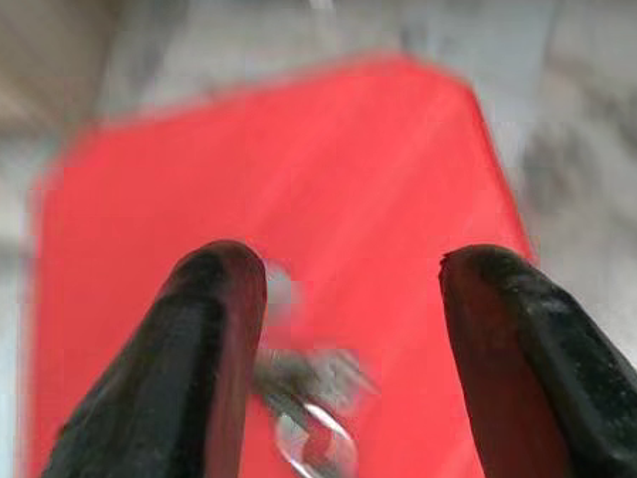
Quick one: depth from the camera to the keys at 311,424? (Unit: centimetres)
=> 24.6 cm
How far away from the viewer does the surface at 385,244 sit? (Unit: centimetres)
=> 27.7 cm
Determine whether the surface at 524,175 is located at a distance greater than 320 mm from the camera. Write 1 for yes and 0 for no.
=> 1
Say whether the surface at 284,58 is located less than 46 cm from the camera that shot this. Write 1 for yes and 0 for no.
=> 0
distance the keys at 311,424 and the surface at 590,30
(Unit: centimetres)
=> 80.9 cm
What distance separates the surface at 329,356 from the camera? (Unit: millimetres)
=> 258 mm
